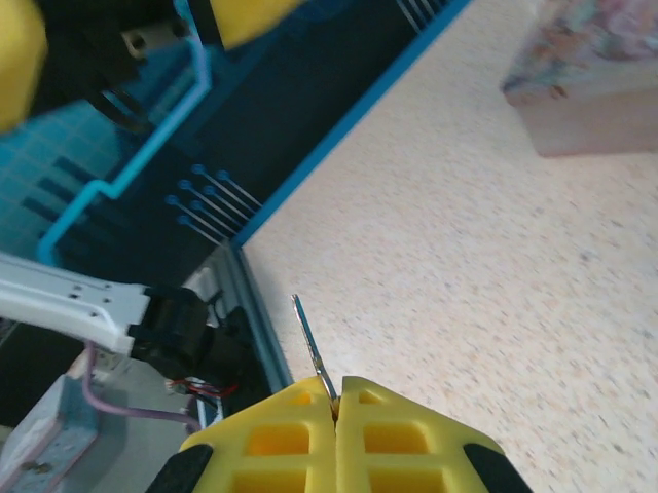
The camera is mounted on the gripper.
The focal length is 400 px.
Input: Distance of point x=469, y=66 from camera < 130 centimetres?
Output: yes
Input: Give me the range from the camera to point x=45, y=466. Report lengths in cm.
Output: 66.1 centimetres
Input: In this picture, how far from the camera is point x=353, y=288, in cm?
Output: 46.7 centimetres
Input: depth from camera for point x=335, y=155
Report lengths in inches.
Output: 26.3 inches
